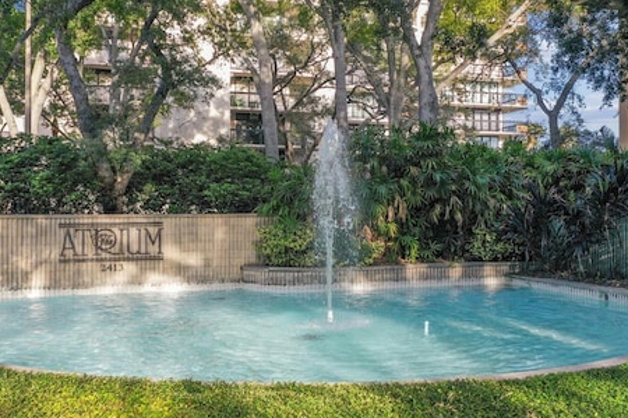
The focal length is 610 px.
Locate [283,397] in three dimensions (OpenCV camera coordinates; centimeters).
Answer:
(-21, 133, 429)

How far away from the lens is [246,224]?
490 inches

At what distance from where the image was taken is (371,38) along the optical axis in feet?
74.4

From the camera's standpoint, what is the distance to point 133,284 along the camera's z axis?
11.8 metres

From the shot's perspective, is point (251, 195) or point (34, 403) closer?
point (34, 403)

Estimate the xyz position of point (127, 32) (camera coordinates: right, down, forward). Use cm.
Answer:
(-718, -678, 2350)

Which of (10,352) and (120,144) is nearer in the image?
(10,352)

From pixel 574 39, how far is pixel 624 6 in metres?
1.71

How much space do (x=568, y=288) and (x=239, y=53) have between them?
16.7m

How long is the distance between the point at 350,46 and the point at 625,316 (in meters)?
17.3

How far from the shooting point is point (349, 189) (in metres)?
12.8

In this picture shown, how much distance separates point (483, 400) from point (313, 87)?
2674 cm

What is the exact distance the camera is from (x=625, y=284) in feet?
33.2

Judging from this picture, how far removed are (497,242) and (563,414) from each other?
9537mm

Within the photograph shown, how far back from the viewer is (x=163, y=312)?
9.29m

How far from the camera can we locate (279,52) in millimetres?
26415

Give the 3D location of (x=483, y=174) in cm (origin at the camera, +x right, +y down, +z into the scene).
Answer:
(365, -75, 1320)

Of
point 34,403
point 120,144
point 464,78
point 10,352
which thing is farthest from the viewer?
point 464,78

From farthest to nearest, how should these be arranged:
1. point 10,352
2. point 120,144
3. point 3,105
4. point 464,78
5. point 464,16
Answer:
point 464,78 > point 464,16 > point 3,105 > point 120,144 > point 10,352

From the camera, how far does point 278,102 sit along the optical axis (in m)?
32.9

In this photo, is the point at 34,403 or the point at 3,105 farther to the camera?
the point at 3,105

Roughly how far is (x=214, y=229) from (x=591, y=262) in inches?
285

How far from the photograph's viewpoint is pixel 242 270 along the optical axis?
12269 mm
